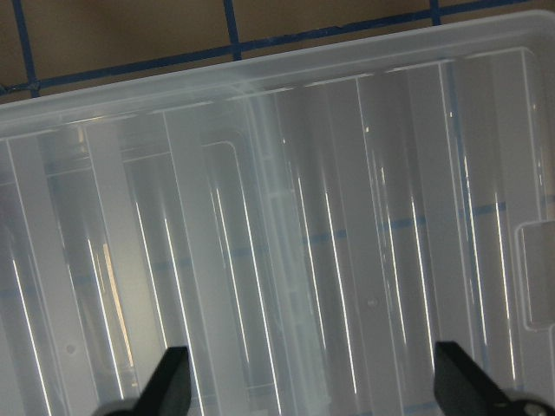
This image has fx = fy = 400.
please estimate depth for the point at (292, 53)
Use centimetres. 28.5
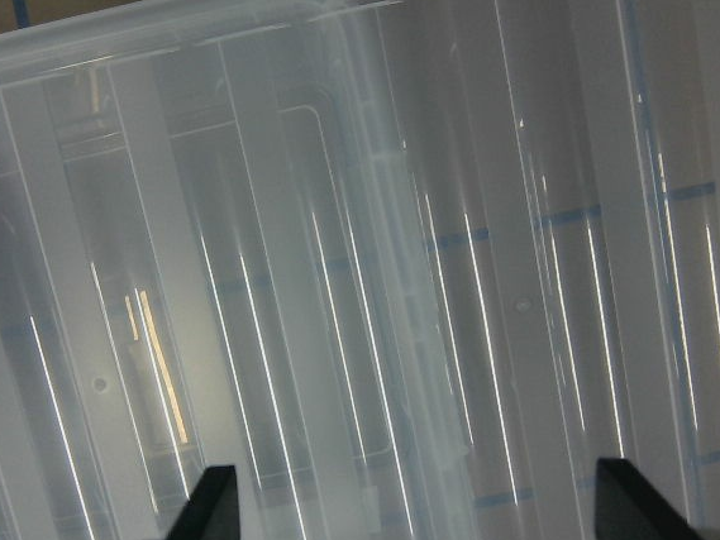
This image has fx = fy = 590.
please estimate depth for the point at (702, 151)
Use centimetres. 30.9
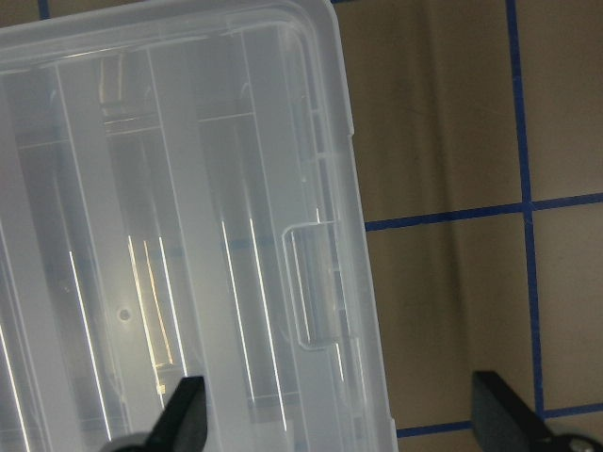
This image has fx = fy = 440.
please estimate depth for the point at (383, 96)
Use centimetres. 45.3
